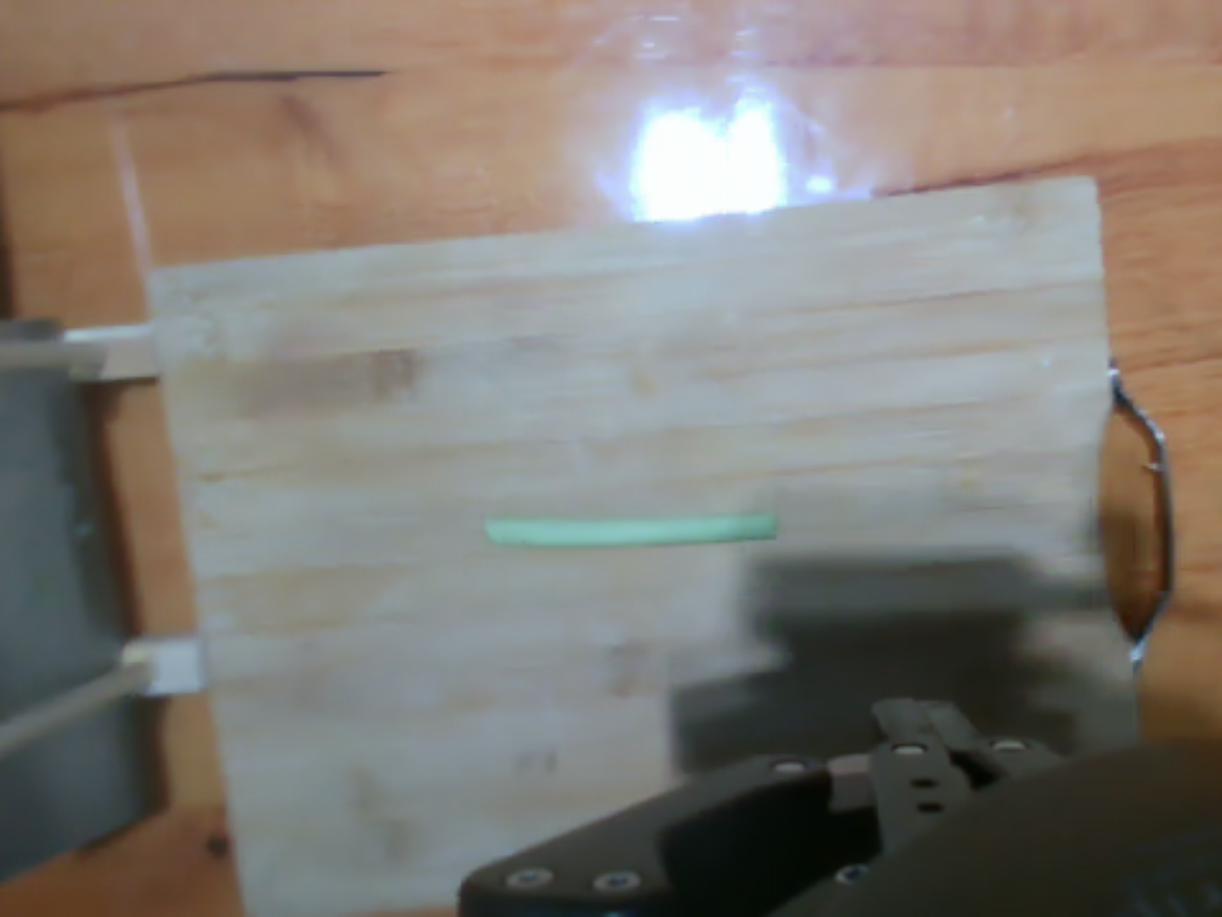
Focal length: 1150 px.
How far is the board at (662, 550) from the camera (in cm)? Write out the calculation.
Physical size ~ 32.2 cm
Opposite edges: (199, 596), (1096, 507)
Size in pixels = sqrt((1096 - 199)**2 + (596 - 507)**2) = 901 px
Distance = focal length * physical size / size in pixels = 1150 * 32.2 / 901 = 41.1 cm
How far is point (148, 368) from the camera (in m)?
0.409
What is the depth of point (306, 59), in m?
0.414
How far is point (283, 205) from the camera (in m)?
0.419
